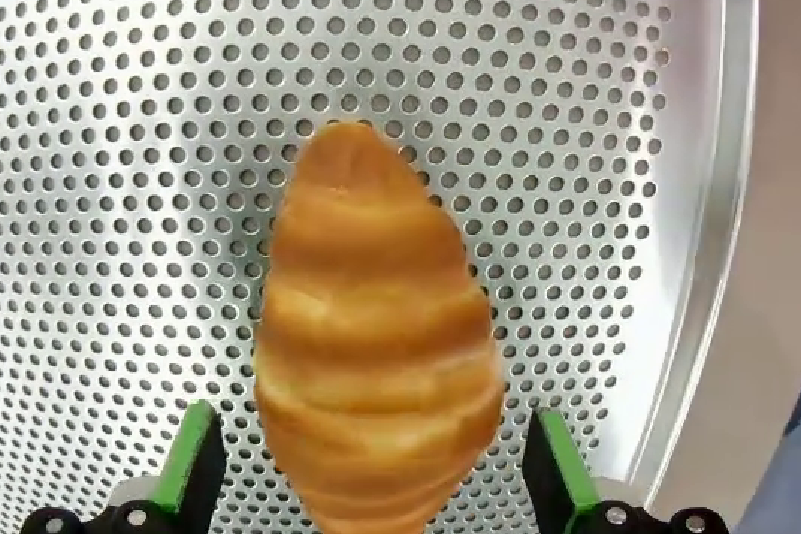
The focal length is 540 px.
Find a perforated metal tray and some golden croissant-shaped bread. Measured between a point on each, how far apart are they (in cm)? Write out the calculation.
Perforated metal tray: pixel (73, 121), depth ≈ 14.0 cm
Golden croissant-shaped bread: pixel (374, 344), depth ≈ 12.3 cm
Difference in the image plane ≈ 10.8 cm
Depth difference = 14.0 - 12.3 = 1.7 cm
Distance = √(difference in the image plane² + depth difference²) = √(10.8² + 1.7²) = 10.9 cm
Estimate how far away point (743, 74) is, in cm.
13.4
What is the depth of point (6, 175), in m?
0.144
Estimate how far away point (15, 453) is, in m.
0.182
